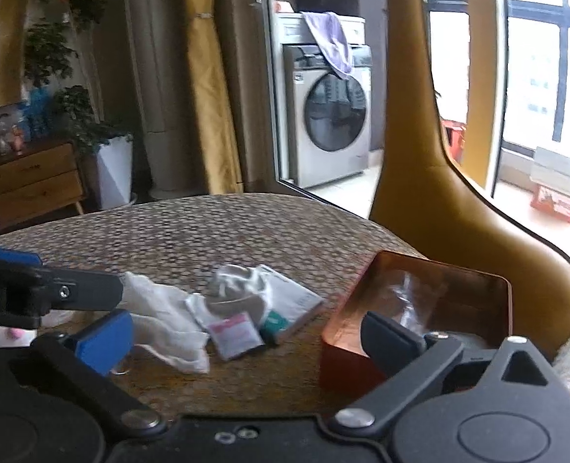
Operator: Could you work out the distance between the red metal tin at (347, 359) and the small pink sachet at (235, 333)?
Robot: Just about 143 millimetres.
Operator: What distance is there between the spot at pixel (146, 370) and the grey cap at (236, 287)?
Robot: Looks like 149 millimetres.
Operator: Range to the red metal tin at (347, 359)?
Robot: I'd say 316 millimetres.
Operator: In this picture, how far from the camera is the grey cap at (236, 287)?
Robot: Around 439 millimetres.
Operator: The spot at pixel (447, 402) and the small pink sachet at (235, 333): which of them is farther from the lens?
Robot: The small pink sachet at (235, 333) is the more distant one.
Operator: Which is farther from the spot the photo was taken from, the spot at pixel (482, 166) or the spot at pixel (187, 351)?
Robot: The spot at pixel (482, 166), by depth.
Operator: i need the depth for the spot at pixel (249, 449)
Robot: The camera is 50 millimetres from the spot at pixel (249, 449).
